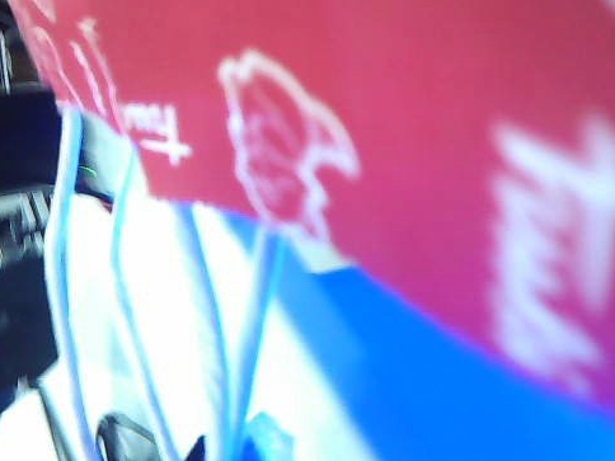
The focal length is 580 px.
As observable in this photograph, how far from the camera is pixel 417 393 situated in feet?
0.556

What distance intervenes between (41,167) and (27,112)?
1.24 inches

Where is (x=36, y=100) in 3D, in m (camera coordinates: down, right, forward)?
(-0.074, -0.155, 0.322)

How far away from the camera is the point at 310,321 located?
0.202m

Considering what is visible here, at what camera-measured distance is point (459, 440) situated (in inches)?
6.35

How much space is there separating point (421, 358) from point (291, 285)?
0.193 feet

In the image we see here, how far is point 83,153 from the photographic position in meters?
0.350

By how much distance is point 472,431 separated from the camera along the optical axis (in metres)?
0.158

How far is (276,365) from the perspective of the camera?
8.62 inches

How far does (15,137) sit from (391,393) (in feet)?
0.828

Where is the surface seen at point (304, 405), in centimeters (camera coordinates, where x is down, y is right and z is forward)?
(6.3, -0.1, 20.8)

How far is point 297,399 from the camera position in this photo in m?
0.211

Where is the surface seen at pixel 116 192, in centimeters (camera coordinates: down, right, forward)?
(-2.2, -10.9, 32.4)

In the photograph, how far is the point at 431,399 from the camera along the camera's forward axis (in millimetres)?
166

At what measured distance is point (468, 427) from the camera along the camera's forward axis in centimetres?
15.8

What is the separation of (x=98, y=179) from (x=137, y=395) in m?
0.158
